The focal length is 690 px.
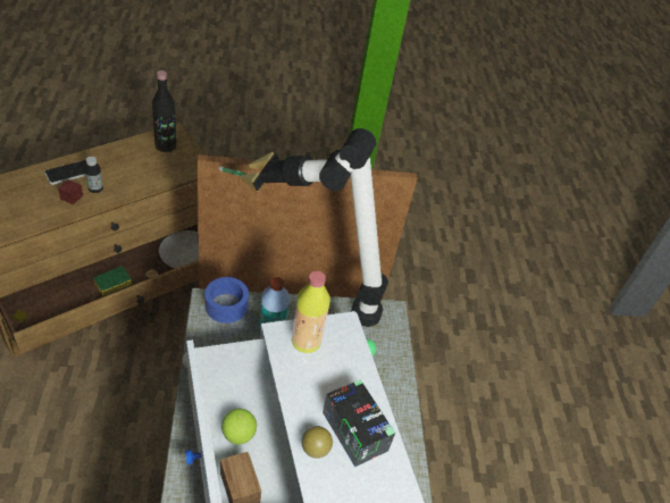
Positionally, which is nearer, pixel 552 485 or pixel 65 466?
pixel 65 466

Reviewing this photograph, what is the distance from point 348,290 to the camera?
2061 mm

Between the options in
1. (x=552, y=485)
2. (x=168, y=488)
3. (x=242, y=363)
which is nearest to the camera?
(x=168, y=488)

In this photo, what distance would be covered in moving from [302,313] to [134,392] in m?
1.296

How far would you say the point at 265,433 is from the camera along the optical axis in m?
1.425

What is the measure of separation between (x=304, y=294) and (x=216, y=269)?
2.446 ft

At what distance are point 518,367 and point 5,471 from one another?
182.7 centimetres

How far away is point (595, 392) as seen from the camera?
2.638 meters

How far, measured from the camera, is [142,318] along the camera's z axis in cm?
259.5

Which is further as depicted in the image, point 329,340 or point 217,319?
point 217,319

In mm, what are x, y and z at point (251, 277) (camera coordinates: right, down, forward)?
(-243, 77, 2007)

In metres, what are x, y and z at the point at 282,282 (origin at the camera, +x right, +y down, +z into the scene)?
(-0.116, 0.068, 1.509)

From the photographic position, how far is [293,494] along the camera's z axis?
1.344 metres

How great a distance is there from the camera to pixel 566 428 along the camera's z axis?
8.231ft

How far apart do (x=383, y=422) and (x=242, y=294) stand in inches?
21.76

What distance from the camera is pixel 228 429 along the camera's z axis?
1361 mm

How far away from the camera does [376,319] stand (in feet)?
5.405
